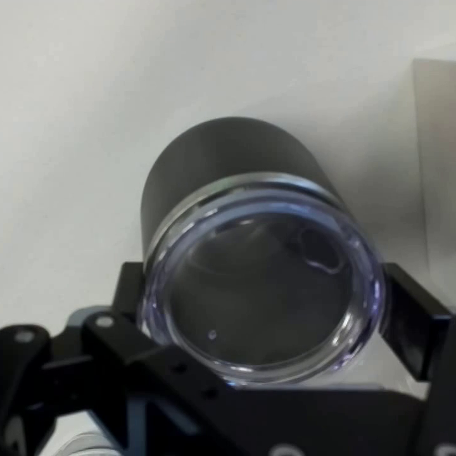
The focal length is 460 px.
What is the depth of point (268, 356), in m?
0.169
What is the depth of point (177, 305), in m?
0.160
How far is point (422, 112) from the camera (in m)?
0.237
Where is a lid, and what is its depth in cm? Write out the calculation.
Location: (265, 298)
Opposite edges: (167, 230), (366, 339)
Apparent size = sqrt((366 - 167)**2 + (339 - 230)**2) = 227 px
True size ~ 7.9 cm
Depth = focal length * true size / apparent size = 460 * 7.9 / 227 = 16.0 cm
